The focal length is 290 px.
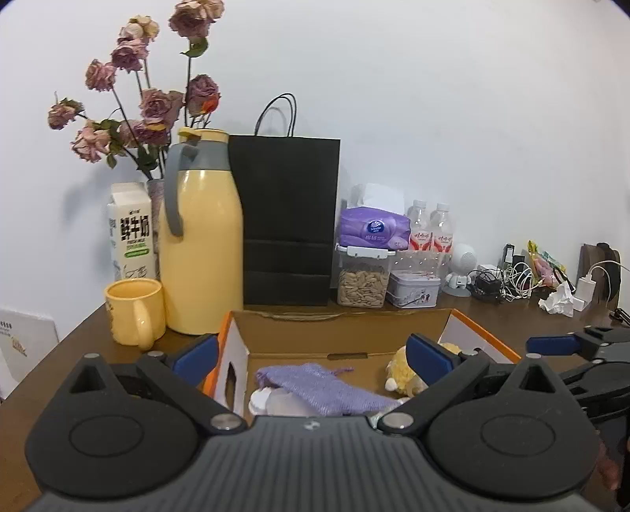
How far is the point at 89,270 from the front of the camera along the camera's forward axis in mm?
613

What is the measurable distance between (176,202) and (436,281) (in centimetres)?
52.4

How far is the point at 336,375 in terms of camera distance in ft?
1.170

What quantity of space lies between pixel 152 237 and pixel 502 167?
0.894m

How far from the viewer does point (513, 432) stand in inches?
1.82

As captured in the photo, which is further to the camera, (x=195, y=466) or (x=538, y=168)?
(x=538, y=168)

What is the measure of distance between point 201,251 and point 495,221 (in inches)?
30.03

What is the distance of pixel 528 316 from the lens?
21.85 inches

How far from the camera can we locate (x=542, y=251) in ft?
2.483

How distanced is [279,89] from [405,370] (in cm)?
60.6

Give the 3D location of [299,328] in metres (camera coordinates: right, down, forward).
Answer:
(-0.018, 0.085, 0.380)

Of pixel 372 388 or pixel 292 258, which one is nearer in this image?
pixel 372 388

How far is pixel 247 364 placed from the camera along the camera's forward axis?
0.358 metres

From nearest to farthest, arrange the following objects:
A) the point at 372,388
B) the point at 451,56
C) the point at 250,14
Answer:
the point at 372,388, the point at 250,14, the point at 451,56

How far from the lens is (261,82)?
56.7 cm

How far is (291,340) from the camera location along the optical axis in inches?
15.08

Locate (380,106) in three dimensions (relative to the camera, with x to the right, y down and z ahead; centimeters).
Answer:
(15.9, -37.2, 61.1)

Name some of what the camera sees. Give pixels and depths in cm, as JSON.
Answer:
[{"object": "yellow mug", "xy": [136, 310], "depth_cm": 33.8}, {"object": "purple drawstring pouch", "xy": [315, 382], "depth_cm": 28.0}, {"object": "black paper bag", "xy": [289, 220], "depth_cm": 54.7}, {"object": "yellow-and-white plush toy", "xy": [395, 364], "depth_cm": 31.4}, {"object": "yellow thermos jug", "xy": [201, 252], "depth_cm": 39.5}, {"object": "open cardboard box", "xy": [483, 338], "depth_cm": 33.2}]
